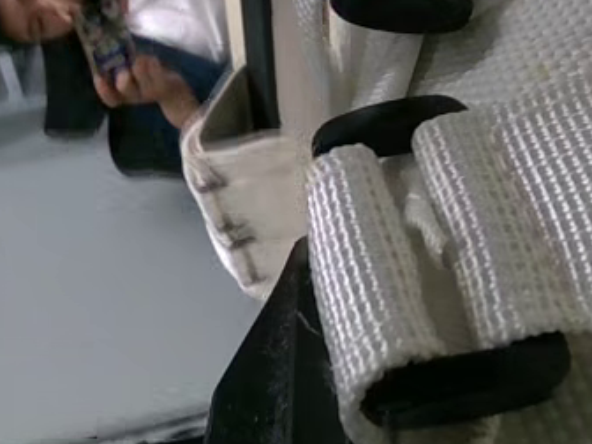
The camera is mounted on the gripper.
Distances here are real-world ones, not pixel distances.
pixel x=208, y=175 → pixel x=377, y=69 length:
29 cm
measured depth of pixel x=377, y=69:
8 cm
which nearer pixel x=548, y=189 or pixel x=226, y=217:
pixel x=548, y=189
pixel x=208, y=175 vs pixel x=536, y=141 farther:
pixel x=208, y=175
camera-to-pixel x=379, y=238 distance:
6 cm
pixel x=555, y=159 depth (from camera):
6 cm
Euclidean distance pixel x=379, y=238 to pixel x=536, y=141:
2 cm
